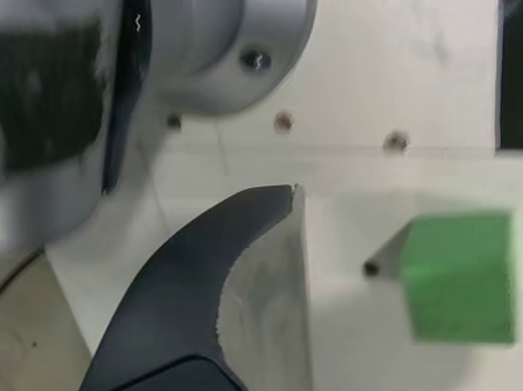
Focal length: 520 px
Q: How much is the width of the green cube in cm?
A: roughly 4.1cm
